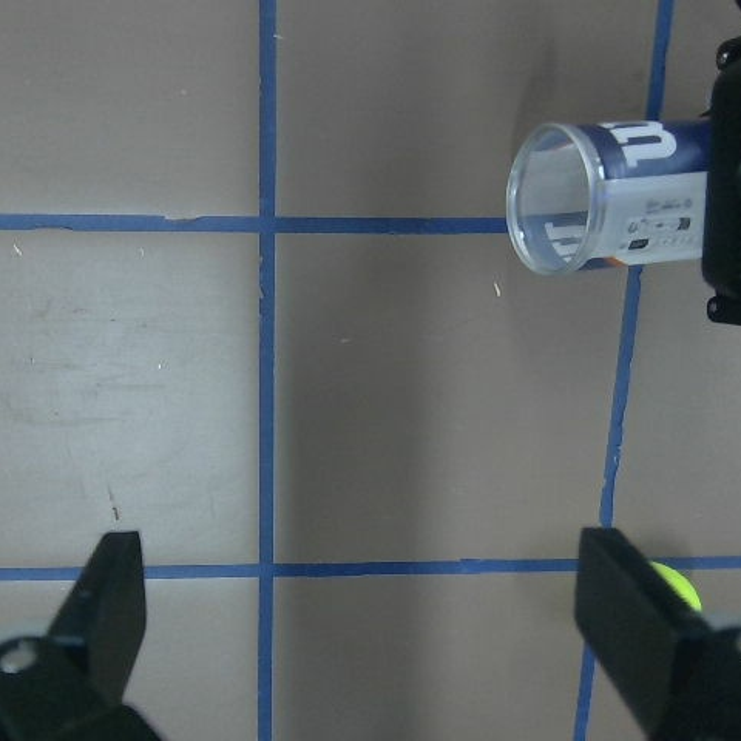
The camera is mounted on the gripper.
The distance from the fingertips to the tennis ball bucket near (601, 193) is 0.251 meters.
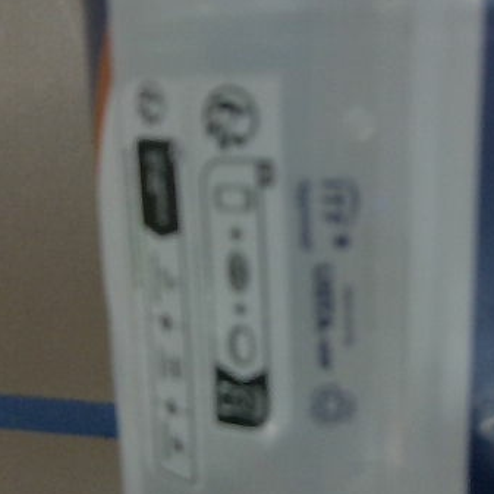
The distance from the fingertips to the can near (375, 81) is 0.115 meters.
